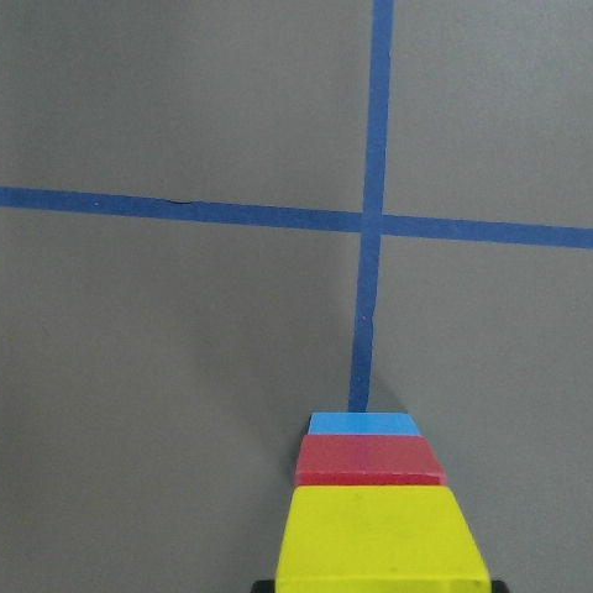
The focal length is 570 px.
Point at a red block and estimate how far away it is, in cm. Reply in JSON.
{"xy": [334, 460], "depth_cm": 21.0}
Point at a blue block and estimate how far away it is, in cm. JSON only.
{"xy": [326, 423], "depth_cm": 26.8}
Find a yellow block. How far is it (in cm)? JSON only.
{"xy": [353, 538], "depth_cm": 16.5}
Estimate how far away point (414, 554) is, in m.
0.157
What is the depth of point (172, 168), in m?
0.285
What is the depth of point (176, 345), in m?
0.287
